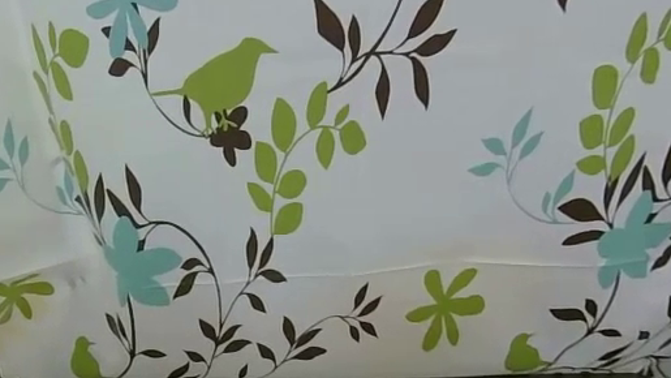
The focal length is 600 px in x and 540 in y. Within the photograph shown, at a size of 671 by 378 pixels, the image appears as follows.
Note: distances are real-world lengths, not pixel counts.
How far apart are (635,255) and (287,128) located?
18.00 inches

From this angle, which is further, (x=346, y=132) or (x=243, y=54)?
(x=346, y=132)

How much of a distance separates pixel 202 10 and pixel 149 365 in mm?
470

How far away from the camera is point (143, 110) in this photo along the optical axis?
1.800 feet

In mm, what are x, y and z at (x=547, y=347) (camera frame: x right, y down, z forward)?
(274, 234, 838)

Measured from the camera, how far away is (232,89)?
569mm

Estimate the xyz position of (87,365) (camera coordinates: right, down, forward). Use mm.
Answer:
(-319, 254, 714)

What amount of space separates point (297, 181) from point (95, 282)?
0.29m

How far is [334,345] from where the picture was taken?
74.8 cm

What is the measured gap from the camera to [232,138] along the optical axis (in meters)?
0.58

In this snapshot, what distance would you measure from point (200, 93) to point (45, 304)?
15.16 inches

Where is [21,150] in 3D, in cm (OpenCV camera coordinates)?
(-32.4, -4.7, 58.0)

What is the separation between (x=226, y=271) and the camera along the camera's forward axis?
64.7cm

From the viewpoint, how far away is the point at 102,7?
0.50m

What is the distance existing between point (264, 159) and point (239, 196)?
1.96 inches

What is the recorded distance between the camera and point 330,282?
69.3cm

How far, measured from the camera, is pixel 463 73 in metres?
0.63

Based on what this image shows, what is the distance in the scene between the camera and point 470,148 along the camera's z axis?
664mm

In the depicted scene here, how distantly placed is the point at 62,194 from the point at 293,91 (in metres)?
0.29
